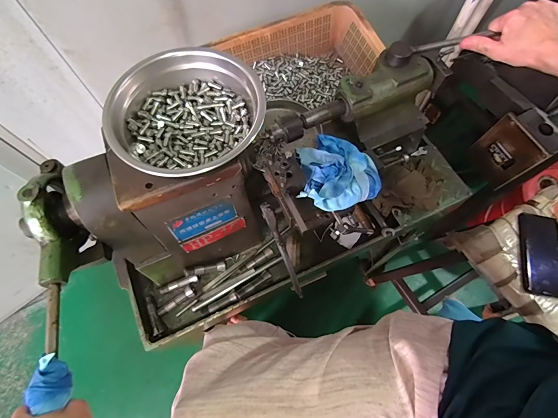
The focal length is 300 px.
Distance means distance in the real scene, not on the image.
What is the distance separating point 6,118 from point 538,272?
117.3cm

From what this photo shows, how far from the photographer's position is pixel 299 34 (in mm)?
707

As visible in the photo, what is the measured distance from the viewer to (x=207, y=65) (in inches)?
14.61

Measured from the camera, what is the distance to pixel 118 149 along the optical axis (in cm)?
31.0

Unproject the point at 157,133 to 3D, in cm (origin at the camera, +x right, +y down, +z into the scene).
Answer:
(-14.2, -8.8, 35.2)

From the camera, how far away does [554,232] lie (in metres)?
0.609

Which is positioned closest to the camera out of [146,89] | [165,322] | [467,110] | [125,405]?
[146,89]

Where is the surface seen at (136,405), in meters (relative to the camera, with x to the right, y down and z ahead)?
(-0.528, 0.728, 1.112)

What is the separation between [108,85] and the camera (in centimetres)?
72.6

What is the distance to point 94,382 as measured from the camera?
42.48 inches

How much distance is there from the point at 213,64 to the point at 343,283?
1048 mm

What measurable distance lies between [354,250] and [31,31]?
736 mm

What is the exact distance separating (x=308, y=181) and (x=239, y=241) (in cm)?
24.2

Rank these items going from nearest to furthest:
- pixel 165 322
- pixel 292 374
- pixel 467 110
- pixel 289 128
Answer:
pixel 292 374, pixel 289 128, pixel 165 322, pixel 467 110

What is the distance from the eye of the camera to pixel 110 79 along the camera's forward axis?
0.717 metres

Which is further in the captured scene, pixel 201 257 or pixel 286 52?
pixel 286 52

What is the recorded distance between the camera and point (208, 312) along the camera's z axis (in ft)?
1.822

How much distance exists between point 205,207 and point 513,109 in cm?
78.2

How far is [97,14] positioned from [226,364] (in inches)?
26.85

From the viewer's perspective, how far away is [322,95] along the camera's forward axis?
0.704 metres

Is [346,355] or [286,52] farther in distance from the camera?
[286,52]

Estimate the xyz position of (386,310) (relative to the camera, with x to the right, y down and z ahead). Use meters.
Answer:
(0.431, 0.407, 1.205)

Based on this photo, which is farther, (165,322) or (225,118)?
(165,322)
